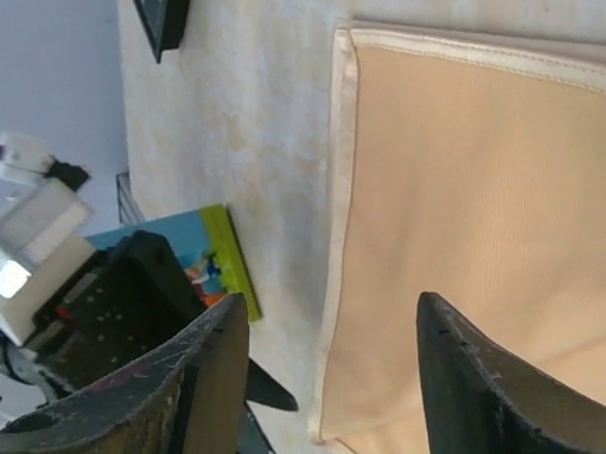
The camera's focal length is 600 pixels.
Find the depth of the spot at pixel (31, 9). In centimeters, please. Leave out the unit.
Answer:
68.6
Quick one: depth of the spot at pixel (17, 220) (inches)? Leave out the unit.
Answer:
10.1
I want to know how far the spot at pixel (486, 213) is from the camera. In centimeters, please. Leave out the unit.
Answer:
22.1
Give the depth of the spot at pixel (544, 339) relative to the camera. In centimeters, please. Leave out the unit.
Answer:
20.7
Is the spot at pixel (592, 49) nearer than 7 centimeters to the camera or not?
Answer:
no
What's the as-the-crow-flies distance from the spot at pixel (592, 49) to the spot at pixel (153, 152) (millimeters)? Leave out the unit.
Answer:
541
